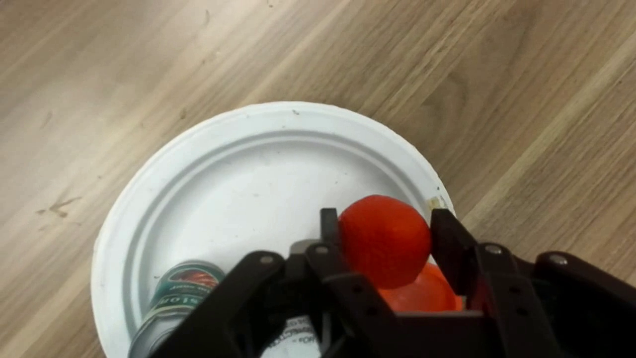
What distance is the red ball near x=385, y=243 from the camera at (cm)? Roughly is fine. The camera is 15 centimetres from the red ball near x=385, y=243.
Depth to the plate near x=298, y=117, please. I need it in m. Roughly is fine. It's 0.20 metres away.
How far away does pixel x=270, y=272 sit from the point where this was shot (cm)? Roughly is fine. About 11 centimetres.
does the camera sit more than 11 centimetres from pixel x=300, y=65 yes
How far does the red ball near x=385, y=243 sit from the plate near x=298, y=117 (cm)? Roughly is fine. I'd say 9 centimetres.
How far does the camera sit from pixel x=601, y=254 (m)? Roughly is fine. Pixel x=601, y=254 sits about 0.27 metres away.
